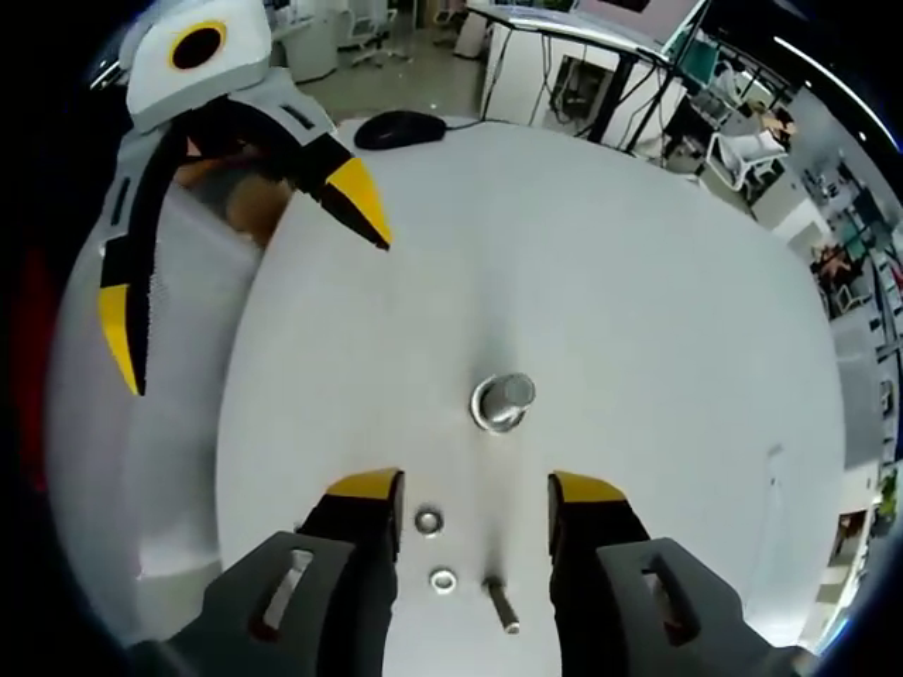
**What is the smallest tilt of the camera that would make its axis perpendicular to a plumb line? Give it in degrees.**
~69°.

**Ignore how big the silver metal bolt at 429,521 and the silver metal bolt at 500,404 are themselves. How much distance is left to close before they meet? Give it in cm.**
~6.3 centimeters.

